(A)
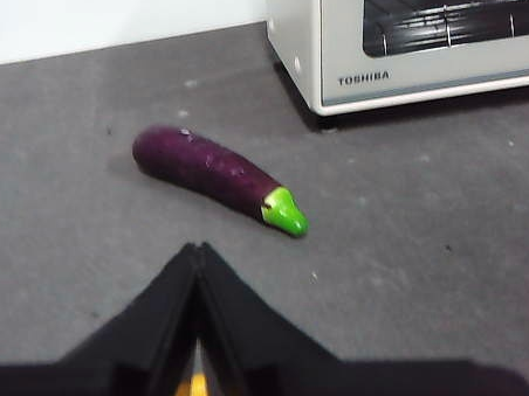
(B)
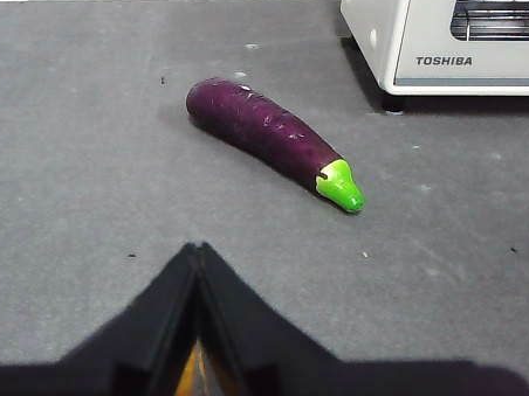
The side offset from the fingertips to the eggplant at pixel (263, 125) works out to 0.046 meters to the right.
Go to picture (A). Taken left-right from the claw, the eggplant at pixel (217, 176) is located 0.014 meters to the right.
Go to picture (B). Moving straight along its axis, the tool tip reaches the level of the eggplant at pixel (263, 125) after 0.245 meters.
